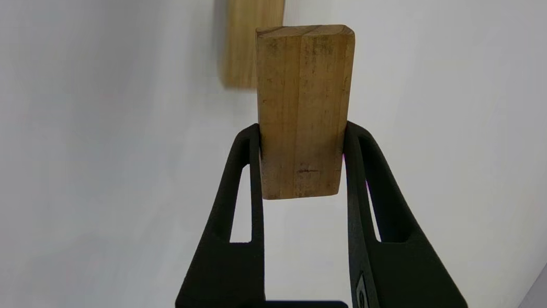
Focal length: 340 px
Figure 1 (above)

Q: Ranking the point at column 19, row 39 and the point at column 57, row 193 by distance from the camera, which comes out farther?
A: Ranking the point at column 19, row 39 and the point at column 57, row 193 by depth, the farther comes out as the point at column 57, row 193.
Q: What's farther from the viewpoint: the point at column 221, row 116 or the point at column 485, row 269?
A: Measured from the camera, the farther of the point at column 221, row 116 and the point at column 485, row 269 is the point at column 485, row 269.
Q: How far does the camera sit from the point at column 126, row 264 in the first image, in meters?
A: Seen from the camera, the point at column 126, row 264 in the first image lies at a depth of 0.302 m.
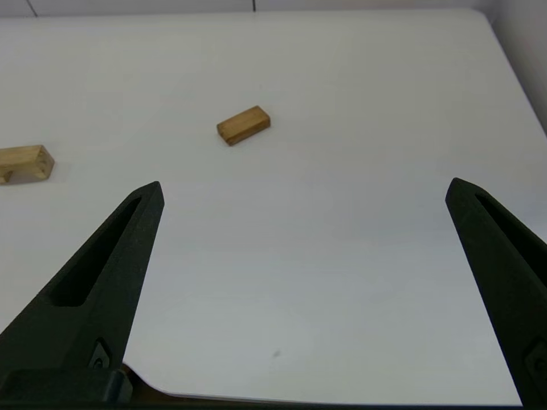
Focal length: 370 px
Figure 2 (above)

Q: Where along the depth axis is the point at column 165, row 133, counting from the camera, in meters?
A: In camera coordinates, the point at column 165, row 133 has a depth of 0.474 m.
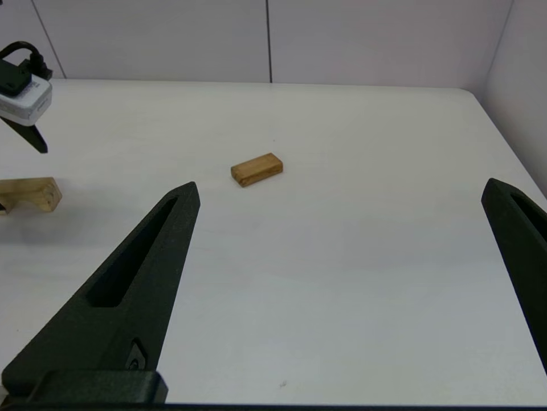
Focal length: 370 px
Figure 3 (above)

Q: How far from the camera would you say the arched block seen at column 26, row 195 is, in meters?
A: The arched block seen at column 26, row 195 appears at a camera distance of 0.438 m.
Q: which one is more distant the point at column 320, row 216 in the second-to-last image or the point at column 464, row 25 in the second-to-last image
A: Between the point at column 320, row 216 in the second-to-last image and the point at column 464, row 25 in the second-to-last image, the object deeper in the scene is the point at column 464, row 25 in the second-to-last image.
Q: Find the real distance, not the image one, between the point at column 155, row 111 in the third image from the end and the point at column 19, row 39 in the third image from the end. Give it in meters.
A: Measured point to point, the point at column 155, row 111 in the third image from the end and the point at column 19, row 39 in the third image from the end are 0.109 m apart.
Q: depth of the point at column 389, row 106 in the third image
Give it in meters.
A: The distance from the camera to the point at column 389, row 106 in the third image comes out to 0.660 m.
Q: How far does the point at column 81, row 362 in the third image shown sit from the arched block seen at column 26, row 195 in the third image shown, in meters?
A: The distance of the arched block seen at column 26, row 195 in the third image shown from the point at column 81, row 362 in the third image shown is about 0.463 m.
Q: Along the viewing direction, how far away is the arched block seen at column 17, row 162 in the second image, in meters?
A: The arched block seen at column 17, row 162 in the second image appears at a camera distance of 0.384 m.
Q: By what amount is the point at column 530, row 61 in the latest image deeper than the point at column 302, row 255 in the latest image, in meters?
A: The point at column 530, row 61 in the latest image sits deeper in the scene than the point at column 302, row 255 in the latest image, by 0.145 m.
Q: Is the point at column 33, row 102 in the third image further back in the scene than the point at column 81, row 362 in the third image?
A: Yes
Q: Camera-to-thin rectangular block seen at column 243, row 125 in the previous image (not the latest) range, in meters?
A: The thin rectangular block seen at column 243, row 125 in the previous image (not the latest) sits 0.458 m from the camera.
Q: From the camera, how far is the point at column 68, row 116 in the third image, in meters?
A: The estimated depth of the point at column 68, row 116 in the third image from the camera is 0.624 m.
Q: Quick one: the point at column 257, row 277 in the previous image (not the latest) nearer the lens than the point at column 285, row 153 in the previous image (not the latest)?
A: Yes
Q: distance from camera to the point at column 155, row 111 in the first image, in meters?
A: Relative to the camera, the point at column 155, row 111 in the first image sits at a depth of 0.270 m.
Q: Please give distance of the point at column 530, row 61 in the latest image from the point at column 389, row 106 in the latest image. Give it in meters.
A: As the crow flies, the point at column 530, row 61 in the latest image to the point at column 389, row 106 in the latest image is 0.225 m.
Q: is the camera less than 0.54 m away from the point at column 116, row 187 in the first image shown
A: Yes
